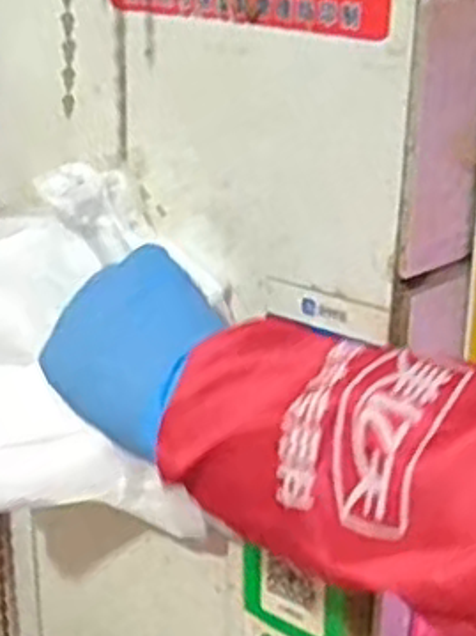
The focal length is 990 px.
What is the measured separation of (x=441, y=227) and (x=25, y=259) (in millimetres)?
247

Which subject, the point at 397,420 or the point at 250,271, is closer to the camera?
the point at 397,420

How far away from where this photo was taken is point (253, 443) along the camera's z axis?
1.386 ft

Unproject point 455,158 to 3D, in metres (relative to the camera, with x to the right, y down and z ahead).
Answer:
(0.113, -0.083, 0.504)

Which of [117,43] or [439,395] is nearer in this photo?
[439,395]

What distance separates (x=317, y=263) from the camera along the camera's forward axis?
0.530 meters

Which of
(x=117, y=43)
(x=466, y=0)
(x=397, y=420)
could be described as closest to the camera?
(x=397, y=420)

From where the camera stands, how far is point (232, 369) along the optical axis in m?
0.436

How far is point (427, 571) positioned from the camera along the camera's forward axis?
369 mm

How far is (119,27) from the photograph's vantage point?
58.6cm

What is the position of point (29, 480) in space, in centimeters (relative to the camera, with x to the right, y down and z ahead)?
(-12.2, 9.6, 60.5)

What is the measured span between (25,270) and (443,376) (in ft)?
0.961

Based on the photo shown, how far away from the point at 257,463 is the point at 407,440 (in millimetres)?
72

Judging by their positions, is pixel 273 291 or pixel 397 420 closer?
pixel 397 420

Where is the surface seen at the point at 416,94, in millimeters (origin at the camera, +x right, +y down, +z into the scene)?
(86, -107, 465)

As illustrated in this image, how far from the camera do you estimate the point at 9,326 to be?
606mm

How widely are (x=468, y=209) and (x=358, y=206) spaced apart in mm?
65

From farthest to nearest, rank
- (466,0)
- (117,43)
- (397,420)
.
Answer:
1. (117,43)
2. (466,0)
3. (397,420)

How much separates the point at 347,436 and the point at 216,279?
200 mm

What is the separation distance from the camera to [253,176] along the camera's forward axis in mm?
544

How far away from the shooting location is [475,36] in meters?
0.483

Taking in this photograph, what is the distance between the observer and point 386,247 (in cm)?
49.5

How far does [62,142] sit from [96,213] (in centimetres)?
8.8
